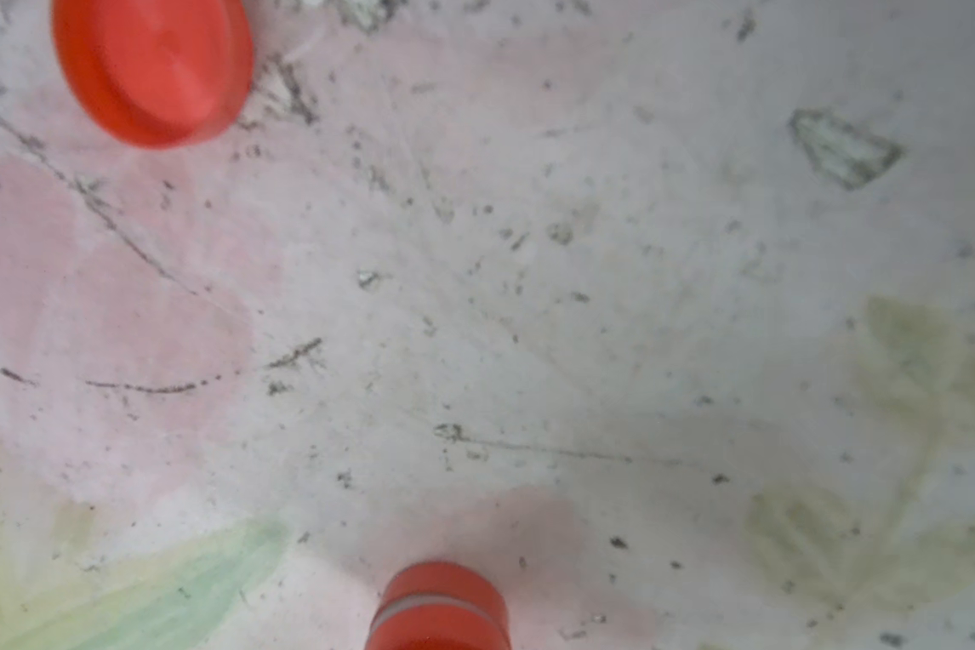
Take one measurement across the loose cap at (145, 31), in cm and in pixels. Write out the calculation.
Real span: about 2.7 cm
Opposite edges: (55, 50), (245, 12)
Span in pixels = sqrt((245 - 55)^2 + (50 - 12)^2) = 194 px
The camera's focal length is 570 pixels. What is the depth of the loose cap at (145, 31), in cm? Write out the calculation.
Distance from the camera = focal length * real span / span in pixels = 570 * 2.7 / 194 = 7.9 cm
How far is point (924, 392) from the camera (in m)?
0.086
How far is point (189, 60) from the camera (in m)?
0.082
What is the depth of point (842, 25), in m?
0.072
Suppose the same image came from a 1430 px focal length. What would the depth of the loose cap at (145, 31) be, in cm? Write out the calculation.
Distance from the camera = focal length * real span / span in pixels = 1430 * 2.7 / 194 = 19.9 cm
